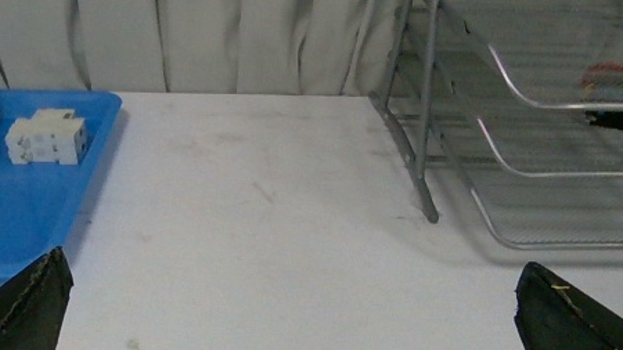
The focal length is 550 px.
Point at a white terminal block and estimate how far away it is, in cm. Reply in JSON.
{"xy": [51, 136], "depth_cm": 58.7}
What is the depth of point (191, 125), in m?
0.692
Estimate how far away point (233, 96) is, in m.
0.764
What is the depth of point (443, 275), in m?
0.471
